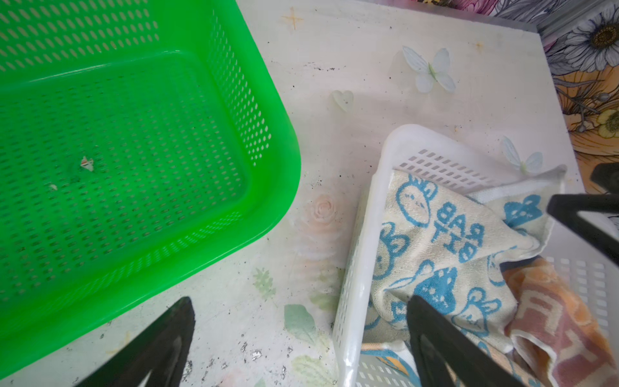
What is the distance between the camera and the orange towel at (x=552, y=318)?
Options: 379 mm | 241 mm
241 mm
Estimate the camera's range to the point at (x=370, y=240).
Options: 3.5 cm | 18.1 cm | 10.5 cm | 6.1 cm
18.1 cm
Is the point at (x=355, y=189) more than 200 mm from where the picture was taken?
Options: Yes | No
Yes
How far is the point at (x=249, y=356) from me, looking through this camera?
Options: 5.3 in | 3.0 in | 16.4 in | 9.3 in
9.3 in
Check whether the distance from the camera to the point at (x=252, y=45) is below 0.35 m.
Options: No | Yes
Yes
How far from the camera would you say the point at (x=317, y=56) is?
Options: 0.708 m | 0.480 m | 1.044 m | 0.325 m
0.325 m
